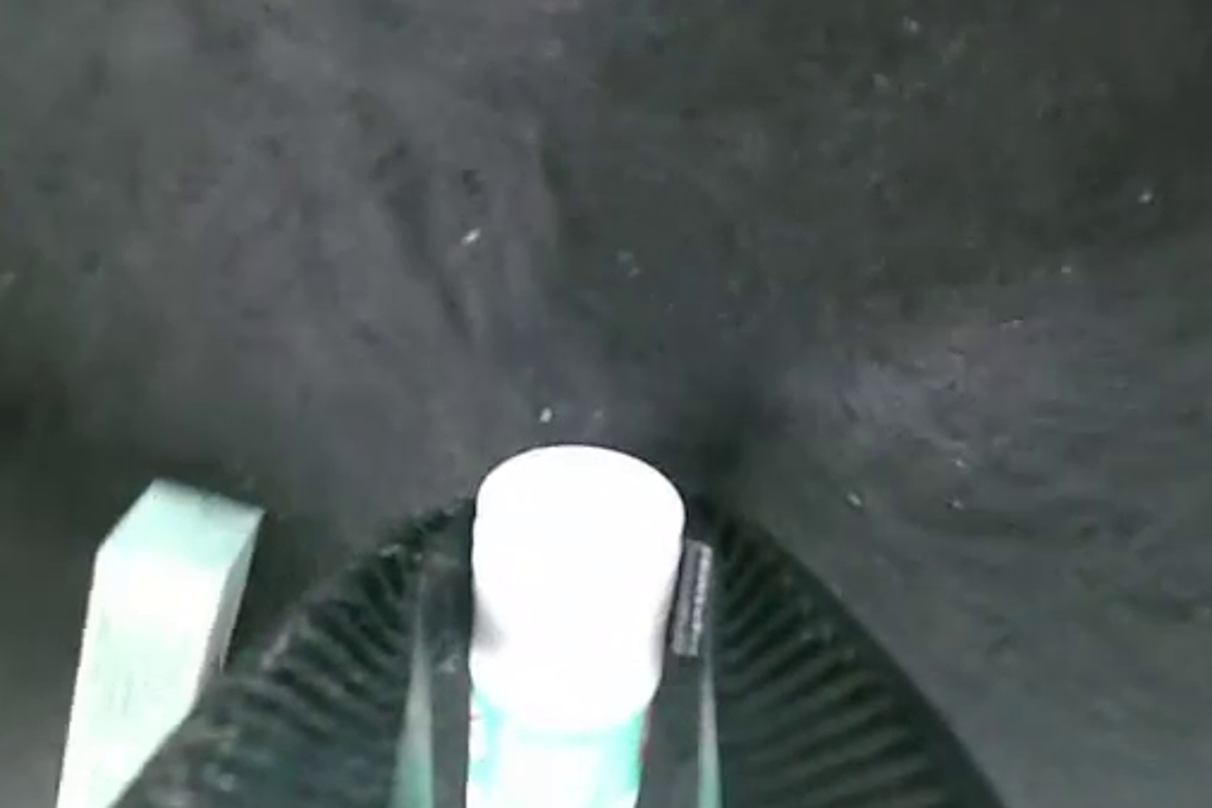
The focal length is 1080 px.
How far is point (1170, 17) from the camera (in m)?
0.119
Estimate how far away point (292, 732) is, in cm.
9.3
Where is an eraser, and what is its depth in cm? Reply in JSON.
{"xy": [170, 567], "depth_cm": 14.6}
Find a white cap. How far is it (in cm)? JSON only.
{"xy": [548, 560], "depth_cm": 11.5}
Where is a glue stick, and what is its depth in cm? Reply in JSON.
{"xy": [531, 770], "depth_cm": 12.4}
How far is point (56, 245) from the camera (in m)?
0.135
